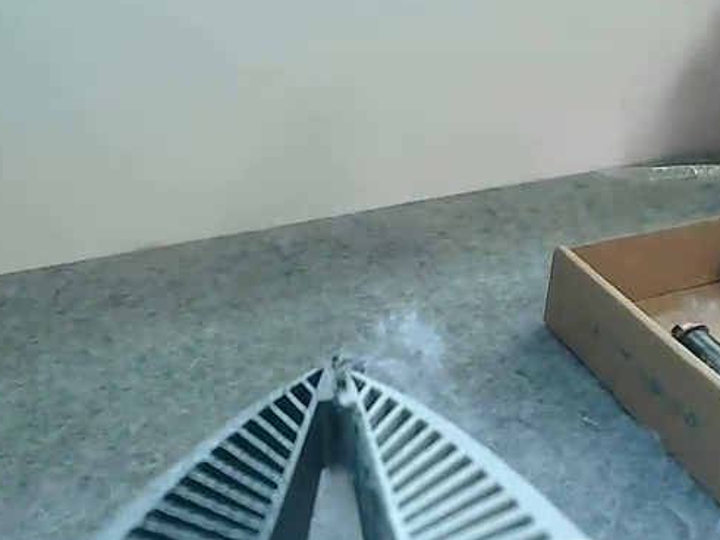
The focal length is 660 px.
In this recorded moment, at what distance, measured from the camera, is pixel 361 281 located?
42.9 centimetres

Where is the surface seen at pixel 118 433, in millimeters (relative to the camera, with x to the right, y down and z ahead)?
(-114, 77, 317)

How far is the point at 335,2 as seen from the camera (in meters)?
0.43

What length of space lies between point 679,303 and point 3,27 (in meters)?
0.42

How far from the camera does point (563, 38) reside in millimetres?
501

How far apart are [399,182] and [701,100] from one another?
28.7 cm

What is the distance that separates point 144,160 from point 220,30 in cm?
9.9

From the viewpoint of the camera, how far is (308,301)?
410mm

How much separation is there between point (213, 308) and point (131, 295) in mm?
57

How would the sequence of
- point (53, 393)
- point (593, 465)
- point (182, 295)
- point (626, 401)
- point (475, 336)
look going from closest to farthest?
point (593, 465) → point (626, 401) → point (53, 393) → point (475, 336) → point (182, 295)

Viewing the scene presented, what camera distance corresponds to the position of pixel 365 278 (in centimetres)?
43.2

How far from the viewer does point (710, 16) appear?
1.753ft

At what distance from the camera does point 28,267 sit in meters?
0.45

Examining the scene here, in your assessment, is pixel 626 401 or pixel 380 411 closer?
pixel 380 411

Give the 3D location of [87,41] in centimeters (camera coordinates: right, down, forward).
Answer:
(-16.2, -13.6, 40.0)

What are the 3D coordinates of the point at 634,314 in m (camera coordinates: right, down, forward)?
(0.126, 0.020, 0.300)

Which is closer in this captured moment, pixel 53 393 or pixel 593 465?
pixel 593 465

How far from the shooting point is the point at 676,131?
0.58 m

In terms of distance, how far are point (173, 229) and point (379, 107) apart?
171 mm

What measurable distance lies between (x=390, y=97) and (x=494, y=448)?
276mm

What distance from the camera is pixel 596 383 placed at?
1.106 feet

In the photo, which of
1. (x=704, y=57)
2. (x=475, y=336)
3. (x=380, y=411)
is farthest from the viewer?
(x=704, y=57)
